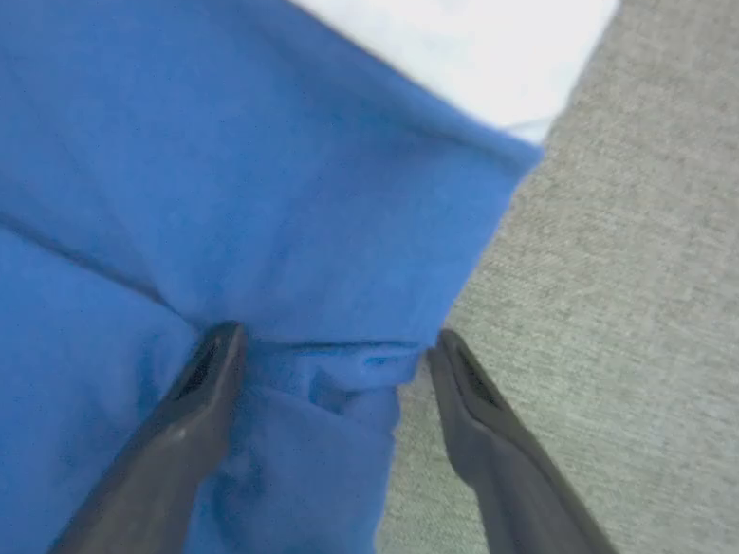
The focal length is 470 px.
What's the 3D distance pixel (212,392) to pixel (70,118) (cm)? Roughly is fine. 7
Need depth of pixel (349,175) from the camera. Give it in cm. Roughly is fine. 10
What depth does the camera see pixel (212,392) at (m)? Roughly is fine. 0.08
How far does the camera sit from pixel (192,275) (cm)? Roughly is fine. 10
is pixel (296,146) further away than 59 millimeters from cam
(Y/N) Y
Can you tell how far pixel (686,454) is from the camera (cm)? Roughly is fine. 11
